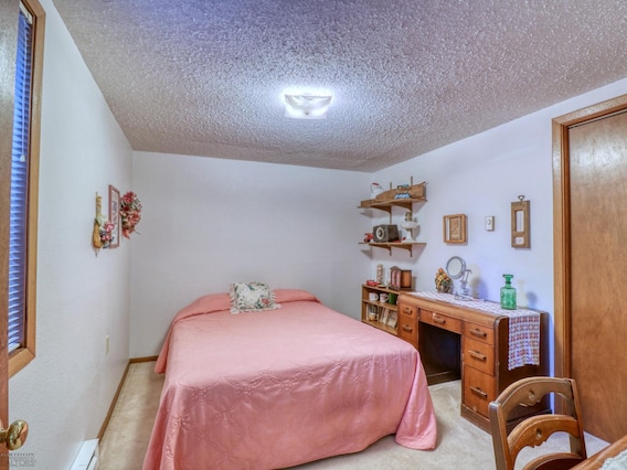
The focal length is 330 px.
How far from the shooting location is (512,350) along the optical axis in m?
2.16

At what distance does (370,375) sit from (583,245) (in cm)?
168

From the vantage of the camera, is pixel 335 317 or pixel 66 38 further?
pixel 335 317

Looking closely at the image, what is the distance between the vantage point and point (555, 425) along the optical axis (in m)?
1.03

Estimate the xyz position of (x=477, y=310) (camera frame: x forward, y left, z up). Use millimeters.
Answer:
(2344, -1202, -554)

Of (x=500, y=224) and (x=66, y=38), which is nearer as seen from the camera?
(x=66, y=38)

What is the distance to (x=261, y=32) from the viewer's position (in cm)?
153

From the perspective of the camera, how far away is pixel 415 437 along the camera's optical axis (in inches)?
79.9

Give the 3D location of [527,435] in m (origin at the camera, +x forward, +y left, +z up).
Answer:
(0.98, -0.66, -0.62)

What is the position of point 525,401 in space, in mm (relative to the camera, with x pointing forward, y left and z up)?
(1040, -694, -542)

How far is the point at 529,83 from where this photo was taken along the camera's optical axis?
6.43 ft

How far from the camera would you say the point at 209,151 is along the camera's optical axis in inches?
141

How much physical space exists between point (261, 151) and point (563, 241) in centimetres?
283

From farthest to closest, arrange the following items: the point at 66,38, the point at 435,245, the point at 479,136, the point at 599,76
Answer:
the point at 435,245 → the point at 479,136 → the point at 599,76 → the point at 66,38

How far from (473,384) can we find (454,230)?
54.8 inches

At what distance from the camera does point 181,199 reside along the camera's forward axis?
145 inches

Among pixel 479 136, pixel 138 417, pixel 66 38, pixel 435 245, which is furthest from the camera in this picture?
pixel 435 245

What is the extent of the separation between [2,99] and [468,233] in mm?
3096

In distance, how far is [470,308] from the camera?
2422 millimetres

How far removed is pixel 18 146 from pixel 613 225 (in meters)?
3.01

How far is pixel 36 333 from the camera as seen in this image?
1.23 m

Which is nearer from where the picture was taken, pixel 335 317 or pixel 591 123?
pixel 591 123

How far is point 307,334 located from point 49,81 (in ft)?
6.70
